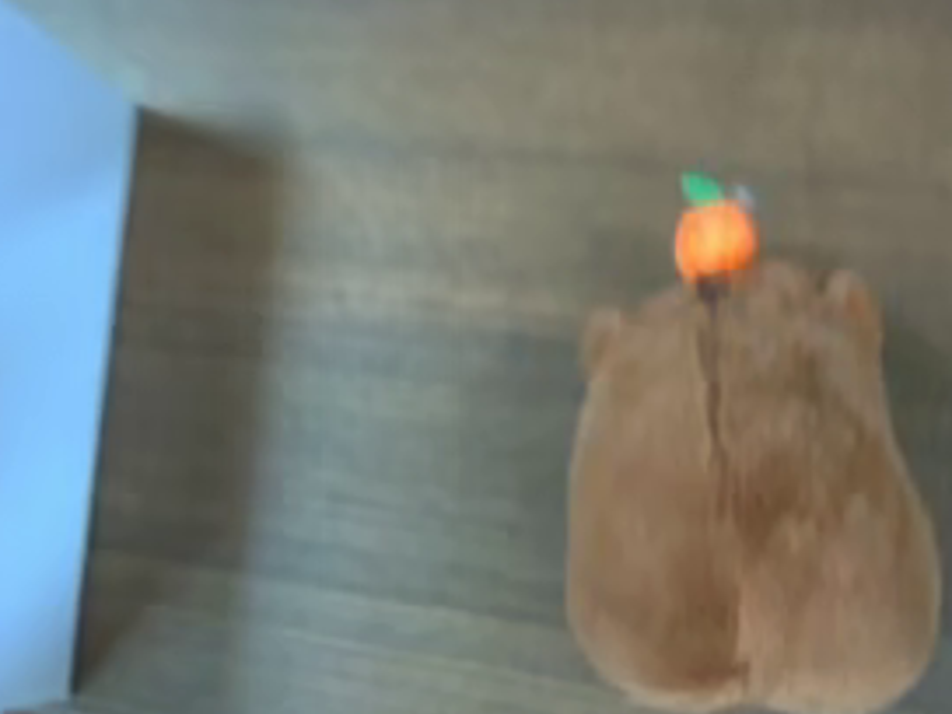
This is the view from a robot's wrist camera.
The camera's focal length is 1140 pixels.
Operator: Width of the plush please.
Robot: 7.4 cm.
Operator: how far away is the plush from the camera in this shot
Robot: 23.1 cm.
